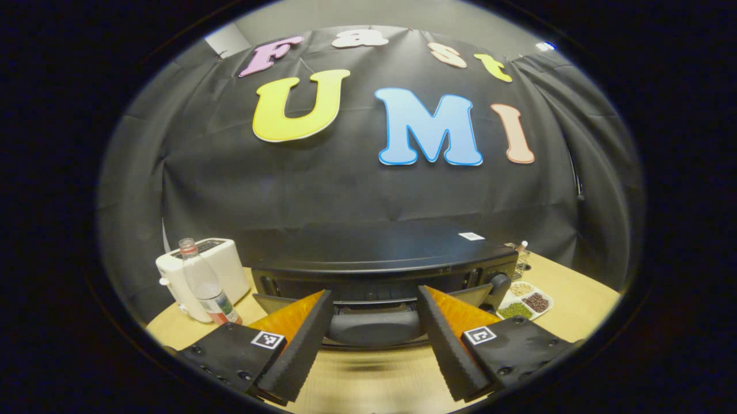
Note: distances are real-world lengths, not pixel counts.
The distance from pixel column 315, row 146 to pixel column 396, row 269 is 475 millimetres.
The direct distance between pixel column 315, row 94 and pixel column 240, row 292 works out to 733 millimetres.
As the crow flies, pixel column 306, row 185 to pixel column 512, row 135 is 815 millimetres.
